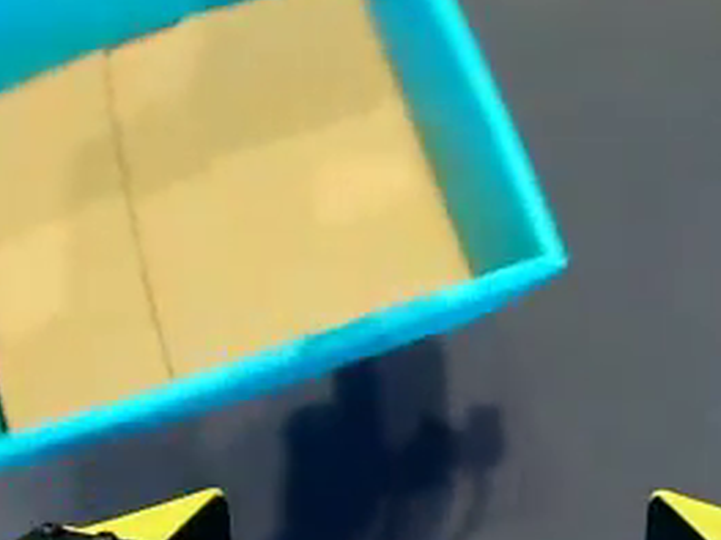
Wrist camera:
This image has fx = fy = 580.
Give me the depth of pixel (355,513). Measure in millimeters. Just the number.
356

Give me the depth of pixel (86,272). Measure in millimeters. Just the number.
380

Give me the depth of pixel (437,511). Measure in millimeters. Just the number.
357

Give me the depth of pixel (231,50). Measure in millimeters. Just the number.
412

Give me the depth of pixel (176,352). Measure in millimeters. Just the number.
372

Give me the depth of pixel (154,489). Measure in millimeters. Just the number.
356

